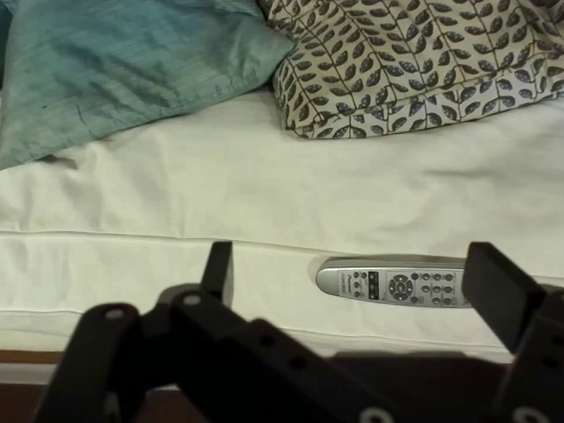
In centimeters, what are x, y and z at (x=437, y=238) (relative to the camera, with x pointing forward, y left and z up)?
(45.8, -16.2, -2.8)

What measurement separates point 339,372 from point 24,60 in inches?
23.14

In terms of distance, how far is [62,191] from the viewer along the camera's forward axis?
52.5cm

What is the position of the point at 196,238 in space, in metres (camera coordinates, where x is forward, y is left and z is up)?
(0.512, 0.103, -0.032)

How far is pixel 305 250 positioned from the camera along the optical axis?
48.4cm

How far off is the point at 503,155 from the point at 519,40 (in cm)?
12.7

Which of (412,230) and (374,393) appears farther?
(412,230)

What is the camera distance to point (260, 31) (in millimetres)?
543

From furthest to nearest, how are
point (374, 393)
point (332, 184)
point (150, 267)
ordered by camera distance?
point (150, 267) > point (332, 184) > point (374, 393)

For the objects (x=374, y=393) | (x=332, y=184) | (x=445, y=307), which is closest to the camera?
(x=374, y=393)

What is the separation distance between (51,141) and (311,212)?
326mm

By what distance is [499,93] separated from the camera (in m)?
0.487

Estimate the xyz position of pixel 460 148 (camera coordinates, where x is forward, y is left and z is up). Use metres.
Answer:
(0.482, -0.195, 0.069)

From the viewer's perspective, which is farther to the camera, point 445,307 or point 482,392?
point 445,307

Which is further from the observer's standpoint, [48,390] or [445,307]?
[445,307]

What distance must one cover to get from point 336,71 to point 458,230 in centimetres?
21.5

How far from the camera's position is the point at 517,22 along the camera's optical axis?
0.479 meters

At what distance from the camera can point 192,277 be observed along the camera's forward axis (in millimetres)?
514

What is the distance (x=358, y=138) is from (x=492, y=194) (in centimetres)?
15.0

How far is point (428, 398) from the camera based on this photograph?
8.5cm

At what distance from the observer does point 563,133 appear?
19.03 inches

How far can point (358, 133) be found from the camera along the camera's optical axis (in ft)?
1.585

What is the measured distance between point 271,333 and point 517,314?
80 mm
